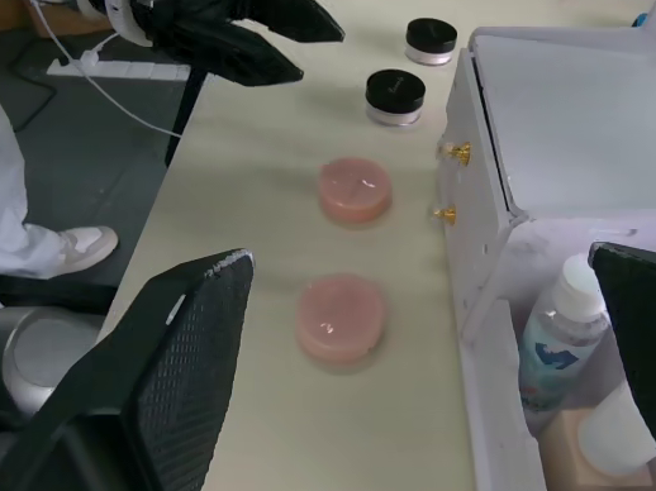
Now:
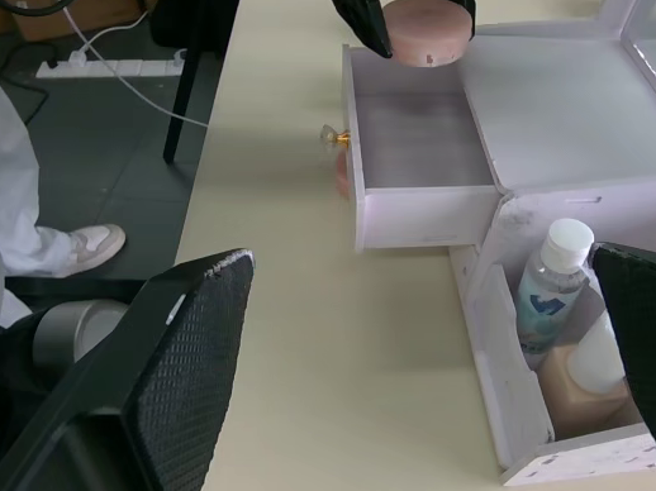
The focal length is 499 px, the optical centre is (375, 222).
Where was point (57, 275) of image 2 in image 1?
[42, 275]
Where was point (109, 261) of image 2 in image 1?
[98, 264]
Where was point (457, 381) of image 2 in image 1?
[445, 436]
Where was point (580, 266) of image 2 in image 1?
[599, 314]
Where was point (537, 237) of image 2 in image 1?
[551, 272]
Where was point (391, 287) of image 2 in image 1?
[376, 318]
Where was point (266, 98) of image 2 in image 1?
[258, 98]
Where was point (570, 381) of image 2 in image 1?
[584, 456]
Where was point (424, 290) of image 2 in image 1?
[414, 324]
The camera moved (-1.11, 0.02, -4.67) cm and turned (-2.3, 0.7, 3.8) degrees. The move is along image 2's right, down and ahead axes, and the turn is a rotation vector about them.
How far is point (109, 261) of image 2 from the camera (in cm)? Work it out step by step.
Match in image 1: (98, 264)
Lens distortion: small
Without the rotation = (98, 264) rotated by (2.3, -0.7, -3.8) degrees = (94, 263)
Parallax in x = 94 - 109 = -15 px
Pixels from centre = 94 - 375 = -281 px
Depth = (focal length · move right - pixels from centre · move ahead) / parallax = (499 · (-1.11) - (-281) · (-4.67)) / (-15) = (-553.89 - 1312.27) / (-15) = -1866.16 / (-15) = 124.4 cm
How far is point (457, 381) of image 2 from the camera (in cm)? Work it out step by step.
Match in image 1: (445, 436)
Lens distortion: small
Without the rotation = (445, 436) rotated by (2.3, -0.7, -3.8) degrees = (451, 408)
Parallax in y = 408 - 381 = 27 px
Pixels from centre = 408 - 222 = 186 px
Depth = (focal length · move down - pixels from centre · move ahead) / parallax = (499 · 0.02 - 186 · (-4.67)) / 27 = (9.98 - (-868.62)) / 27 = 878.6 / 27 = 32.5 cm
